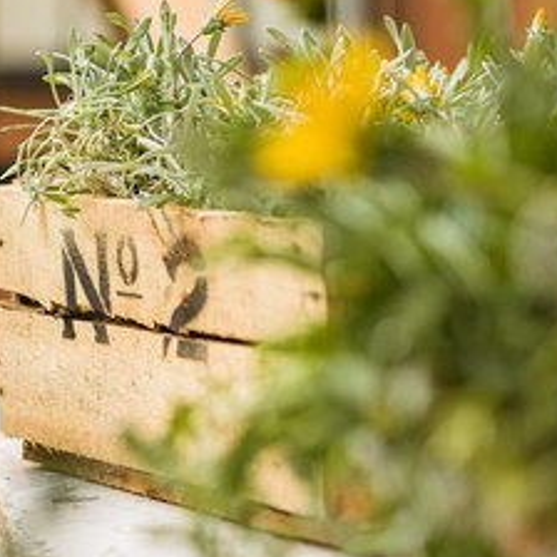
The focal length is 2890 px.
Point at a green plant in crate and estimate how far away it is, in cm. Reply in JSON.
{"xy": [135, 110], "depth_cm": 207.8}
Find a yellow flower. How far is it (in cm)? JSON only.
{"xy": [322, 118], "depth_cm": 157.7}
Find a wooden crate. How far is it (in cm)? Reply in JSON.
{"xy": [160, 267], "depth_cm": 198.8}
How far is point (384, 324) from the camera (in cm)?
154.5
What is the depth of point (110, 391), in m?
2.070
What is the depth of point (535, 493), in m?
1.500
